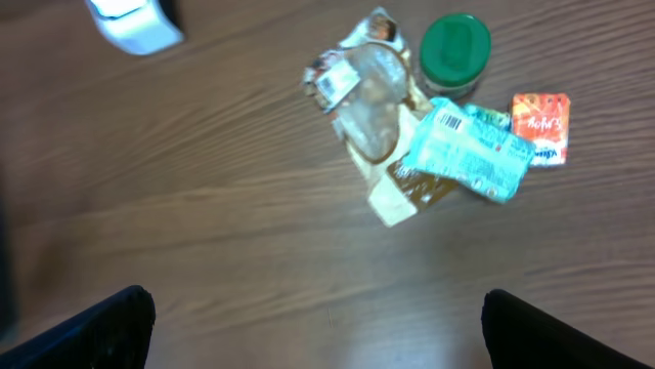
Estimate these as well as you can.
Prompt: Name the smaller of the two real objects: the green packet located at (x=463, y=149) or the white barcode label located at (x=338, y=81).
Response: the white barcode label

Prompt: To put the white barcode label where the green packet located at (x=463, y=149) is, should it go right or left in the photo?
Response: right

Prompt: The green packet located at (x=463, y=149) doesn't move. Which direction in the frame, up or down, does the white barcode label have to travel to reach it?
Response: down

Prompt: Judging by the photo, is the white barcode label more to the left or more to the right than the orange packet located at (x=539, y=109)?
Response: left

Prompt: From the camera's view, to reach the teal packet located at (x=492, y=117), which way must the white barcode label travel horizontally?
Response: right

